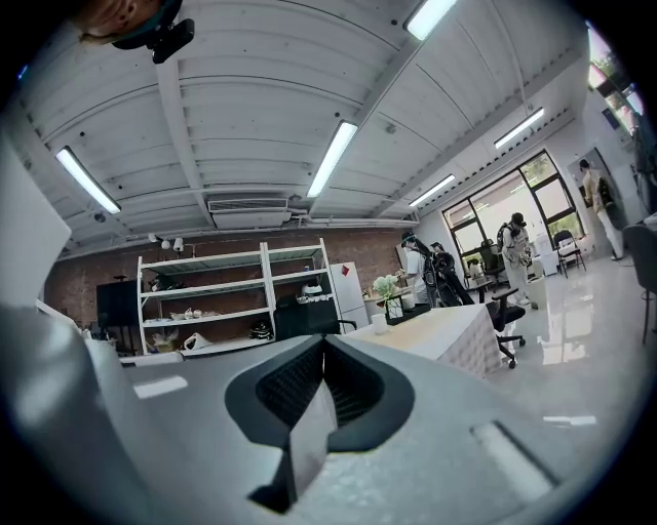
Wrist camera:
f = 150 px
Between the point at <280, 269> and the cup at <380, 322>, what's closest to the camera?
the cup at <380, 322>
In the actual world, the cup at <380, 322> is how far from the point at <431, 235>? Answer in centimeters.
approximately 464.5 centimeters
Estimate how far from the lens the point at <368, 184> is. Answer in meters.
approximately 2.830 meters
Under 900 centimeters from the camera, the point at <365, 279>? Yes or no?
yes
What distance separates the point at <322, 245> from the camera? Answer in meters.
approximately 2.631 meters
